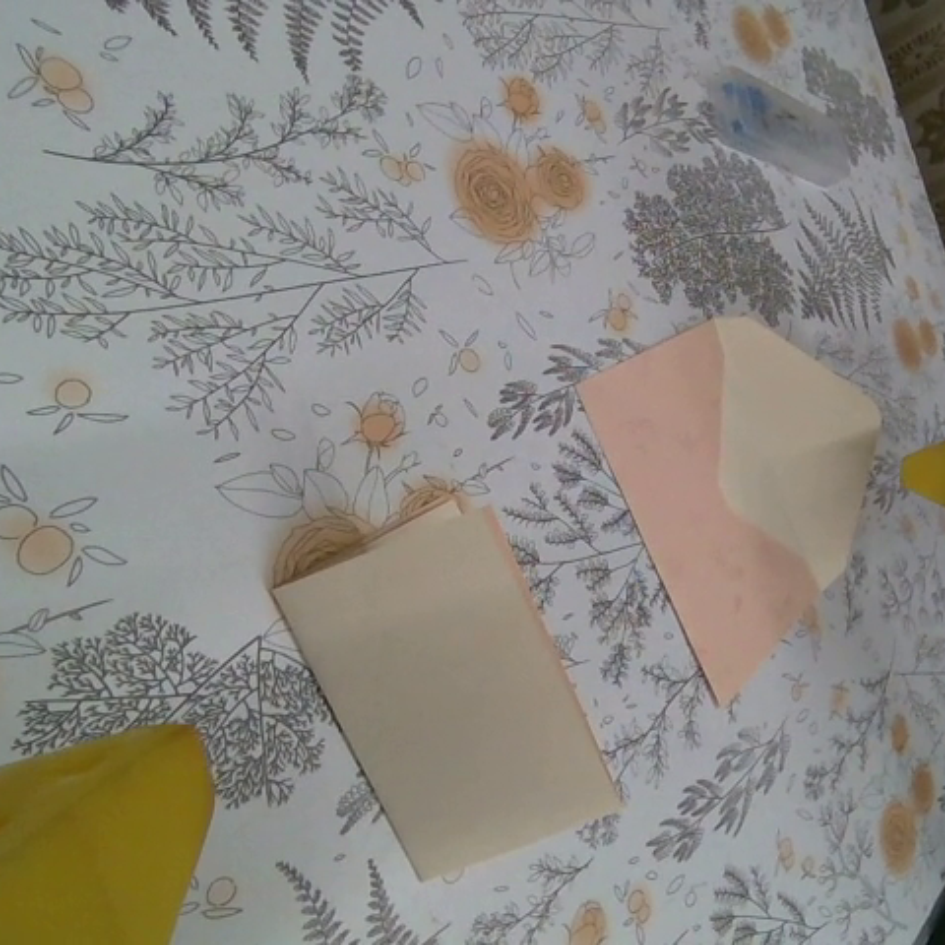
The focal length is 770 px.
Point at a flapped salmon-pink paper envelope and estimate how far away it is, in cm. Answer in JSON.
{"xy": [737, 443], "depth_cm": 39.7}
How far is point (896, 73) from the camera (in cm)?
69.5
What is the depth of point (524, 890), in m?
0.266
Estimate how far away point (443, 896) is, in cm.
24.7
